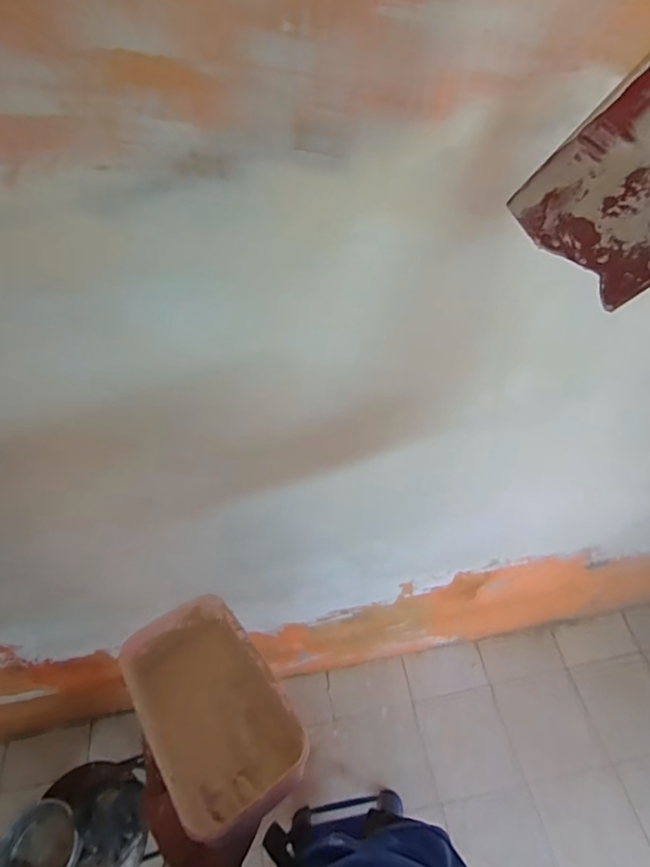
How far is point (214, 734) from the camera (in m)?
0.381
